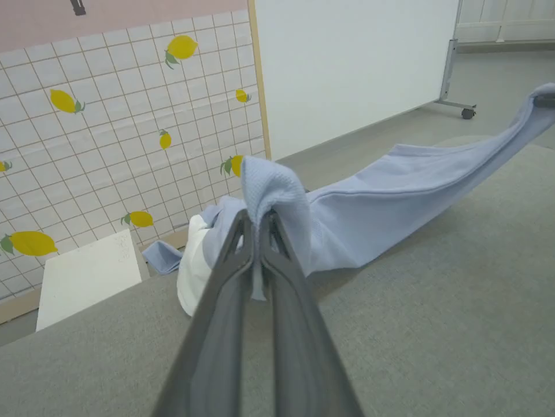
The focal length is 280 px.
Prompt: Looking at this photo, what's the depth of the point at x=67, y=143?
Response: 572 mm.

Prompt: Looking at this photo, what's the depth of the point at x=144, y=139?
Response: 663 mm.

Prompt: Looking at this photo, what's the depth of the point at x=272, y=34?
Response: 904 mm.

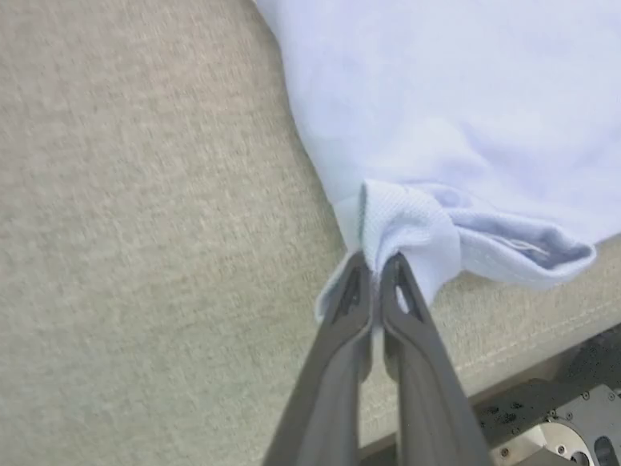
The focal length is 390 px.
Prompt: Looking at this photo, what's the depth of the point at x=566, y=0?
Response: 179 mm.

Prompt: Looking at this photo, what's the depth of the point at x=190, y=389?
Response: 146 mm.

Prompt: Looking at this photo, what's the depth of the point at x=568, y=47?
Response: 177 mm.

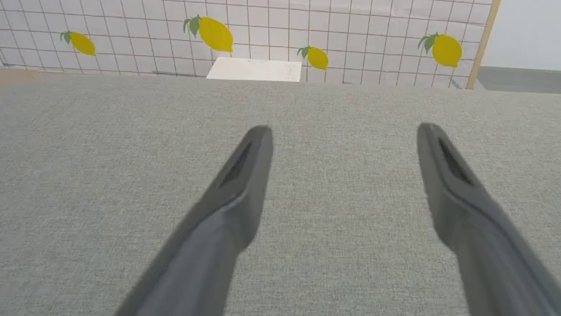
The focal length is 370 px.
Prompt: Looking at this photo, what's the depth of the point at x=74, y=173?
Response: 324 mm.

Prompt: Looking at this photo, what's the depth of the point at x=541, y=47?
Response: 1026 mm.

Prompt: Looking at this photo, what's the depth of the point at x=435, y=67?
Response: 917 mm.

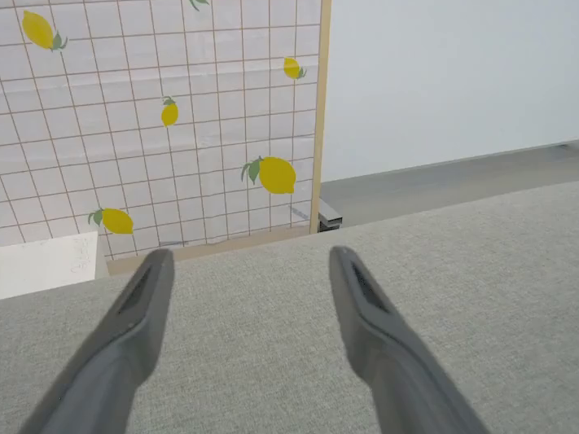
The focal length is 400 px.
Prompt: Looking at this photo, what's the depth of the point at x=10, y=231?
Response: 673 mm.

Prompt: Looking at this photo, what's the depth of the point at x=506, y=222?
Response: 370 mm.

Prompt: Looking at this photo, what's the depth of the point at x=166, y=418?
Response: 173 mm.

